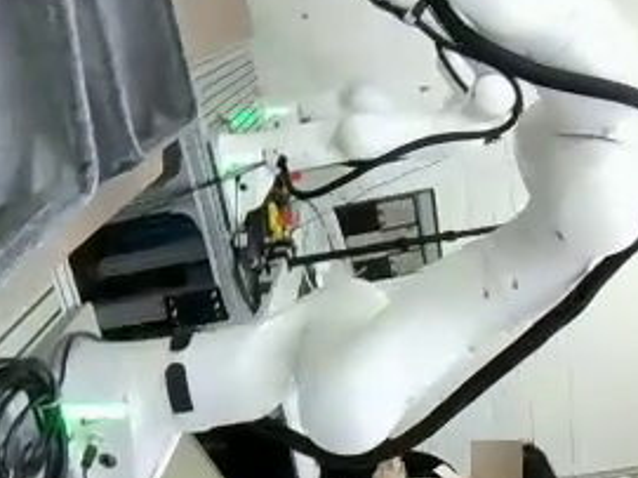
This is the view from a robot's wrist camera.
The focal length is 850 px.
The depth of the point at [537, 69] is 642mm.
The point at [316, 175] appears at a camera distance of 2144mm.
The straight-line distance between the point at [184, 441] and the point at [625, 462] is 3040mm.
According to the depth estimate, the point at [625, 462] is 3668mm from the camera.
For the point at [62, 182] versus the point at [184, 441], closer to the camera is the point at [62, 182].
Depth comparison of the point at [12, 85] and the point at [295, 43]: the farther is the point at [295, 43].
